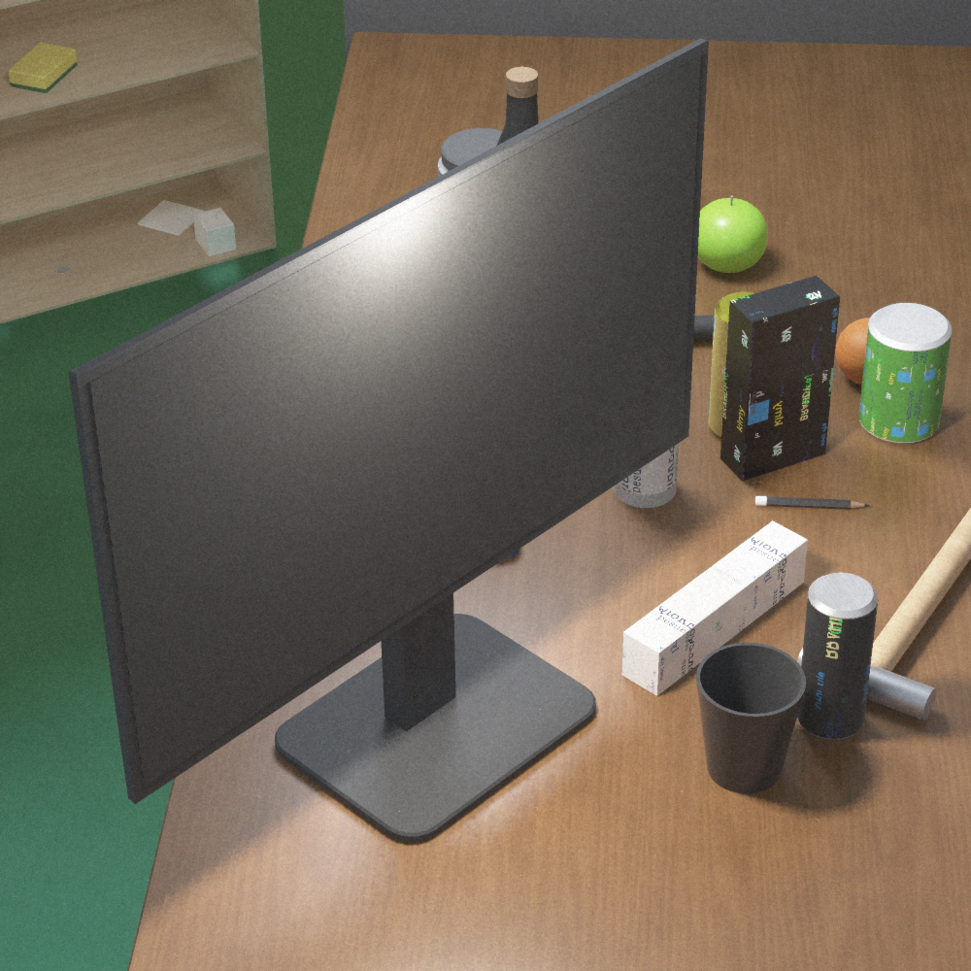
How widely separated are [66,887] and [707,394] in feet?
3.716

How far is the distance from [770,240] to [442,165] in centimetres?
34.6

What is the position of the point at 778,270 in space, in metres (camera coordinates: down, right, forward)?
(-0.216, 0.294, 2.465)

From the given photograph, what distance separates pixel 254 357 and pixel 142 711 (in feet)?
0.853

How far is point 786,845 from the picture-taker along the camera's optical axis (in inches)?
72.50

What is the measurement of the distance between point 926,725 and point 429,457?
0.473m

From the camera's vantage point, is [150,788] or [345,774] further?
[345,774]

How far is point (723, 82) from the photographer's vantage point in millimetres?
2775

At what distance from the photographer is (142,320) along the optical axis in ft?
12.894

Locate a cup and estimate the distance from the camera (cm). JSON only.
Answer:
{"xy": [748, 689], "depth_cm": 190.1}

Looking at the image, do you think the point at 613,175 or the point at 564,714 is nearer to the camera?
the point at 613,175

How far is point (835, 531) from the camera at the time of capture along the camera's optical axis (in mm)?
2136

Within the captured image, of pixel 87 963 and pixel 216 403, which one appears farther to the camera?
pixel 87 963

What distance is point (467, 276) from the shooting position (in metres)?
1.715

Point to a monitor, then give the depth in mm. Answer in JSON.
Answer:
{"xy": [395, 458], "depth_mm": 1746}

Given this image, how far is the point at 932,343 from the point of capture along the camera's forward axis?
2170 mm

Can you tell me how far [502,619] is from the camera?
2049 mm

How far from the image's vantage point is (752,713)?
1.911 m

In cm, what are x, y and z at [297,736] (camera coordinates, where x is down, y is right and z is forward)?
(19.7, -14.8, 192.5)
